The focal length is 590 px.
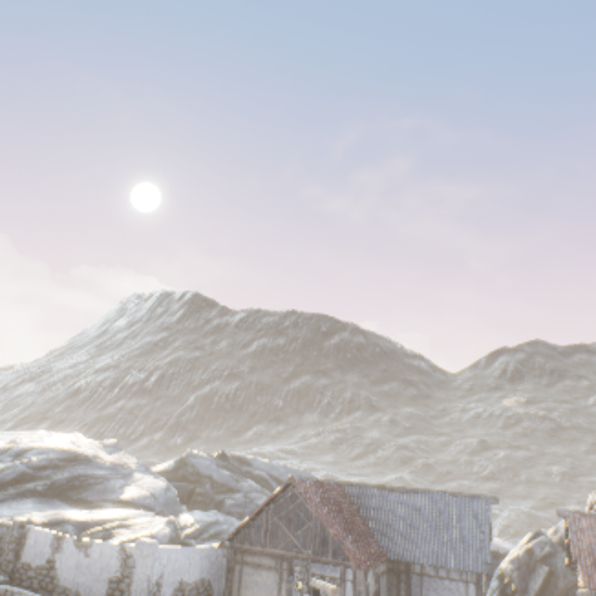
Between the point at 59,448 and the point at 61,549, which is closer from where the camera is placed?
the point at 61,549

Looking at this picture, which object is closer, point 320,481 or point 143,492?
point 320,481

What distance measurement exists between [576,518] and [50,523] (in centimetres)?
2490

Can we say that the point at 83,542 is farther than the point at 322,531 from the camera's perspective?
No

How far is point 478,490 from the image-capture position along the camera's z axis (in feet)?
270

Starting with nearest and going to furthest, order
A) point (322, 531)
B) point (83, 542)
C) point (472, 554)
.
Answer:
point (83, 542) < point (322, 531) < point (472, 554)

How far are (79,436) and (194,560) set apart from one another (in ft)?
67.8

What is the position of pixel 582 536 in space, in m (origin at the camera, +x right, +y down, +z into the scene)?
(12.57, 10.60, 28.78)

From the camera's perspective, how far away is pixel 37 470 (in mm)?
34580

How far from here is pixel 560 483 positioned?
84.9 m

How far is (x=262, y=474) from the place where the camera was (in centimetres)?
4654

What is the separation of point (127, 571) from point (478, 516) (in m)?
16.4

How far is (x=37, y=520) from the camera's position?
28890 mm

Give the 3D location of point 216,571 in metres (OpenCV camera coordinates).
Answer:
(-3.65, 11.54, 26.06)

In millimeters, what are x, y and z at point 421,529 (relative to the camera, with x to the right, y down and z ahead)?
(5611, 10829, 29592)

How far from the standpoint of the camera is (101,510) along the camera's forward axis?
33191mm

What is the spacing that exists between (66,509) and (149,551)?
11.6 m

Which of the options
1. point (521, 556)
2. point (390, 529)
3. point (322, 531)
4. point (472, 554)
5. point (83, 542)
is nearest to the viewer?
point (83, 542)

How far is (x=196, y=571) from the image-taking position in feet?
81.6

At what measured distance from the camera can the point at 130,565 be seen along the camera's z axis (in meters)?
22.5

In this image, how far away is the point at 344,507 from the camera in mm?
29221

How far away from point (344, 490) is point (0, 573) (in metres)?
16.4

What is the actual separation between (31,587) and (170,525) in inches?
297
